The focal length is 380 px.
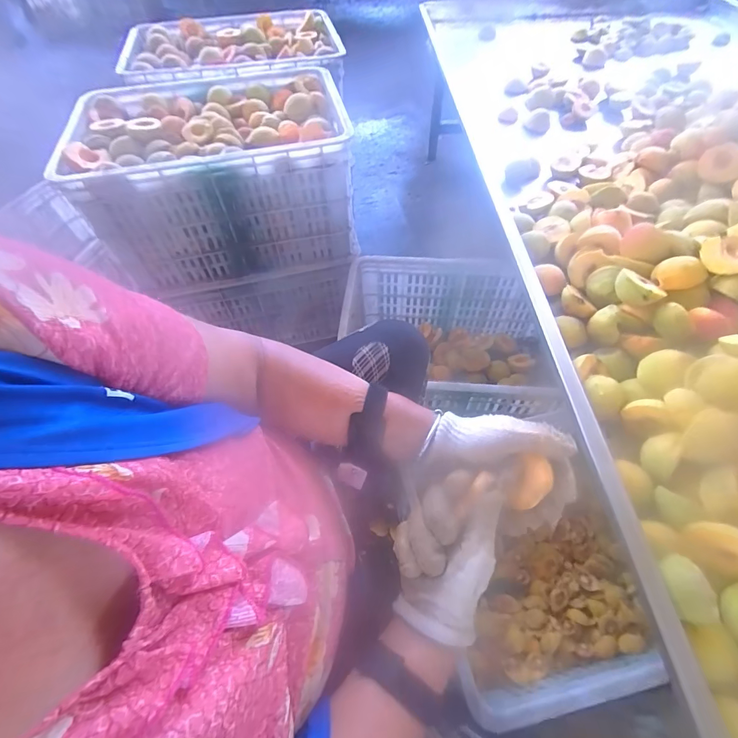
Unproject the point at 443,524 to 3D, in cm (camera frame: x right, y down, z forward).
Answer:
(6.7, 14.0, 34.0)

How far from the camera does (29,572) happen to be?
0.505 ft

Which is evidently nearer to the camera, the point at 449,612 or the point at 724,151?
the point at 449,612

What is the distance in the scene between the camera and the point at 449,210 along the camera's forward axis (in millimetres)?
1412

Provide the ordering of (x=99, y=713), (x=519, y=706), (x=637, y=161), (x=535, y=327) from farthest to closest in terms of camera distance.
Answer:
1. (x=535, y=327)
2. (x=637, y=161)
3. (x=519, y=706)
4. (x=99, y=713)

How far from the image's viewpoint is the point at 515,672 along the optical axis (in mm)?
550

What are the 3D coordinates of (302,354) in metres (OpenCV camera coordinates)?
(-0.070, -0.015, 0.393)

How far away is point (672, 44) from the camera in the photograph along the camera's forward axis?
3.869ft

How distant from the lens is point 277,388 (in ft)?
1.197

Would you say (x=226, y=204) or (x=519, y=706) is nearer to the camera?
(x=519, y=706)

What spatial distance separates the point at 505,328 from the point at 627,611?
659mm

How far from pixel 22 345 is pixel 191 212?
0.626 metres

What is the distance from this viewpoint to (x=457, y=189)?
1.465 meters

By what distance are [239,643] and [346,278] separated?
0.789m

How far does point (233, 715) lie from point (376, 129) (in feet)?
6.278

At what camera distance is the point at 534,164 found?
808mm

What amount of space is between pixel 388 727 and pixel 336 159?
0.757 m

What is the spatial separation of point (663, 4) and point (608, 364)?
6.073 feet

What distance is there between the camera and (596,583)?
1.998 feet

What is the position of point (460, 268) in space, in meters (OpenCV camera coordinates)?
(0.214, -0.235, 0.882)

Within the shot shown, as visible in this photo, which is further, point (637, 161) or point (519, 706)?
point (637, 161)

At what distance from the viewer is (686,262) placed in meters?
0.496

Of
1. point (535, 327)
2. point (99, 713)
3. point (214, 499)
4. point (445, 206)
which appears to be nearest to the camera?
point (99, 713)
